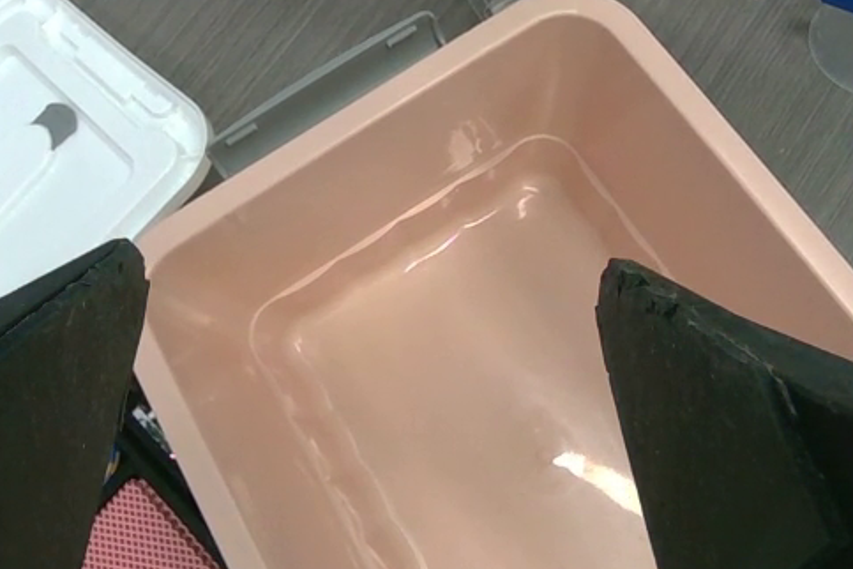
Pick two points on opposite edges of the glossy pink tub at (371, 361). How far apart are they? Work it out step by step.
True size ≈ 21.2 cm
Opposite edges: (214, 533), (772, 178)
Apparent size = sqrt((772 - 214)^2 + (533 - 178)^2) = 661 px
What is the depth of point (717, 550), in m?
0.10
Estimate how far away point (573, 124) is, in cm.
34.6
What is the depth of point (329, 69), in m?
0.29
